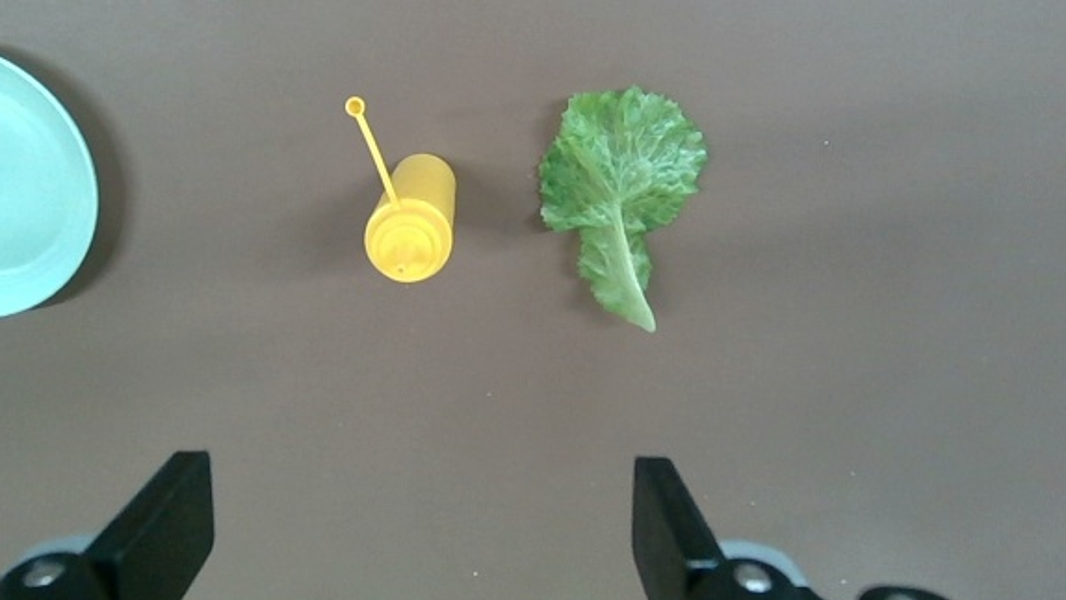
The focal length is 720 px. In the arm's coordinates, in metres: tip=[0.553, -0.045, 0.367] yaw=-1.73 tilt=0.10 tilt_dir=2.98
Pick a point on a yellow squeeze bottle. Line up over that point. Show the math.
Yellow squeeze bottle: at (407, 234)
Spot straight below the gripper: (451, 228)
Gap right in the image ≈ -0.022 m
Gap up in the image ≈ 0.000 m
Image right, in the arm's axes = (cos(yaw), sin(yaw)) = (cos(-1.73), sin(-1.73)) = (-0.159, -0.987)
Image up, in the arm's axes = (-sin(yaw), cos(yaw)) = (0.987, -0.159)
Move = gap right × image right + gap up × image up = -0.022 × (-0.159, -0.987) + 0.000 × (0.987, -0.159) = (0.003, 0.022) m
Goal = tip + move = (0.553, -0.045) + (0.003, 0.022) = (0.556, -0.023) m
Distance to move = √(0.003² + 0.022²) = 0.022 m
Lined up before the move (within 0.02 m)? 0.022 ≥ 0.02, so no
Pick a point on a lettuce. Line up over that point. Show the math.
Lettuce: at (626, 156)
Spot straight below the gripper: (451, 228)
Gap right in the image ≈ 0.120 m
Gap up in the image ≈ 0.019 m
Image right, in the arm's axes = (cos(yaw), sin(yaw)) = (cos(-1.73), sin(-1.73)) = (-0.159, -0.987)
Image up, in the arm's axes = (-sin(yaw), cos(yaw)) = (0.987, -0.159)
Move = gap right × image right + gap up × image up = 0.120 × (-0.159, -0.987) + 0.019 × (0.987, -0.159) = (0.000, -0.121) m
Goal = tip + move = (0.553, -0.045) + (0.000, -0.121) = (0.553, -0.166) m
Distance to move = √(0.000² + (-0.121)²) = 0.121 m
Lined up before the move (within 0.02 m)? 0.121 ≥ 0.02, so no
